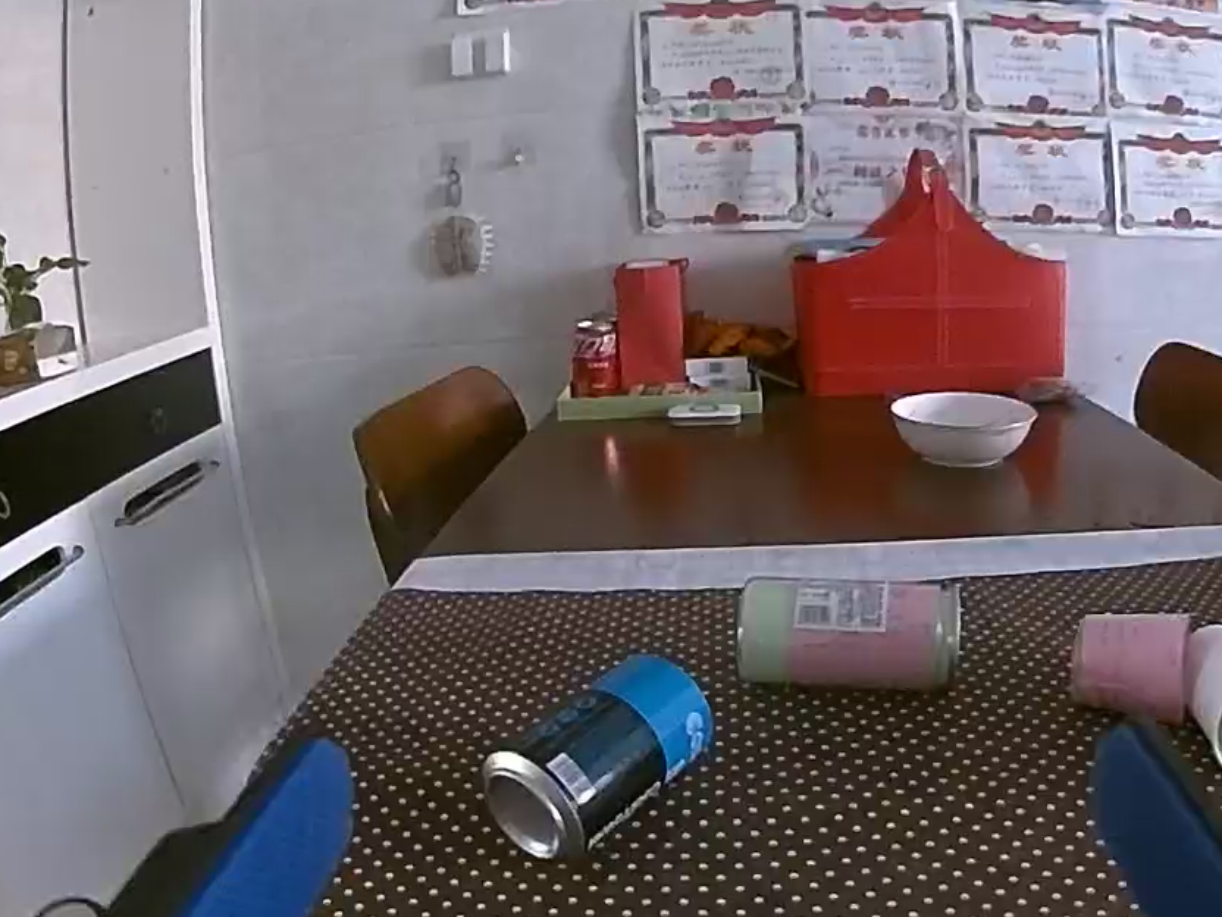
If you read the image row by row starting at the bottom edge, which of the pink-green can at column 845, row 632 or the blue can at column 604, row 772 comes up first? -> the blue can
Should a gripper that must stay clear of the blue can at column 604, row 772 avoid moving left from the pink-green can at column 845, row 632, as seen by the camera? -> yes
With the camera turned upside down around its lens axis, which side of the blue can at column 604, row 772 would the pink-green can at column 845, row 632 be on, left or right? -> left
